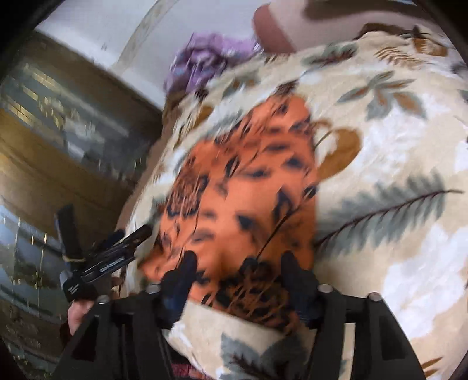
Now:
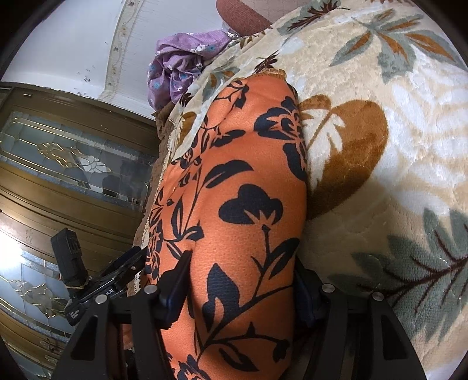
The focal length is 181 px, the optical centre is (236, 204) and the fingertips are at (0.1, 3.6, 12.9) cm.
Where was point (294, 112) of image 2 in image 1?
[308, 126]
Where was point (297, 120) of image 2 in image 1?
[309, 131]
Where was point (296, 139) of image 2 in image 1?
[307, 142]
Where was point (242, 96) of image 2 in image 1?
[279, 110]
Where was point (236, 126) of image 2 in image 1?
[272, 127]
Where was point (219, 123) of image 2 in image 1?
[259, 123]
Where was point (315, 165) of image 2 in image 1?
[318, 157]
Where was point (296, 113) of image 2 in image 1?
[309, 127]
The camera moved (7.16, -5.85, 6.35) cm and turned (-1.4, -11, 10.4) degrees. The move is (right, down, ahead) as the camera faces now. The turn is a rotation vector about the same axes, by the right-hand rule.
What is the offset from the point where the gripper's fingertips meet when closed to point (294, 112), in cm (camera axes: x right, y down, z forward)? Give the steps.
Match in image 1: (308, 126)
Lens distortion: too large to triangulate
Depth by eye: about 12.0 cm
Right of the camera: about 4.4 cm
Down from the camera: about -7.0 cm
Offset = (right, down, depth) - fingertips = (4.4, -7.0, 12.0) - (0.1, 3.6, 12.9) = (4.3, -10.6, -0.9) cm
Between the fingers? no
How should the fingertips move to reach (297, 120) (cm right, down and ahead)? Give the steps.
Match in image 1: (309, 131)
Lens distortion: too large to triangulate
Depth by eye: about 11.9 cm
Right of the camera: about 4.5 cm
Down from the camera: about -6.3 cm
Offset = (right, down, depth) - fingertips = (4.5, -6.3, 11.9) - (0.1, 3.6, 12.9) = (4.4, -9.9, -1.0) cm
Between the fingers? no
